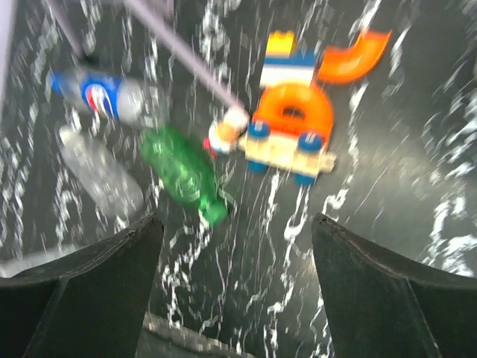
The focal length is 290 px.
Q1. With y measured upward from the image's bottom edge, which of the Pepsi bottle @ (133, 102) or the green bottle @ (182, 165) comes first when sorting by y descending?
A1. the Pepsi bottle

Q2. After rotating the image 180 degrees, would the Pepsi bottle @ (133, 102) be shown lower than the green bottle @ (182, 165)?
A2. yes

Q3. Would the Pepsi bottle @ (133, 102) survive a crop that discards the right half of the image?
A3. yes

